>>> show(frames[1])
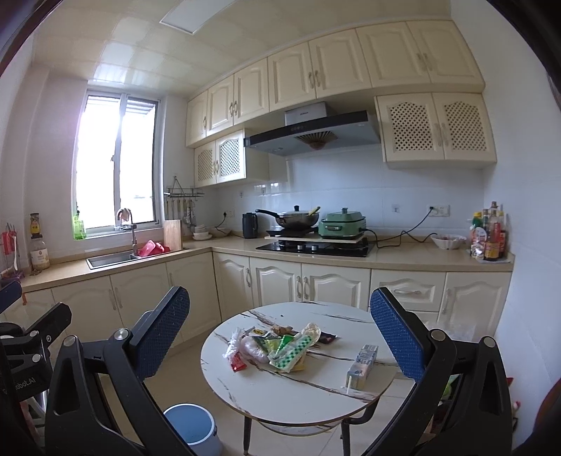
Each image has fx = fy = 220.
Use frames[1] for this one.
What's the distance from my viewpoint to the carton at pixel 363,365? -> 0.36 meters
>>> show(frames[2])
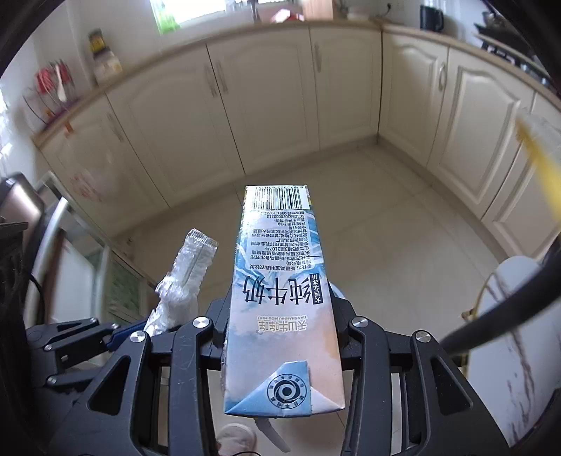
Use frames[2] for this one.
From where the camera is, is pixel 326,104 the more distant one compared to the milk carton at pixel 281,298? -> Yes
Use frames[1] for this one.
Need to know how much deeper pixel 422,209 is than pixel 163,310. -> 1.17 meters
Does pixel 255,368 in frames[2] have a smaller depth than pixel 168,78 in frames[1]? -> Yes
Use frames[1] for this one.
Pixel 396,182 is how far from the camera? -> 1.34 meters
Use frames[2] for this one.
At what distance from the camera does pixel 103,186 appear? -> 0.74 meters
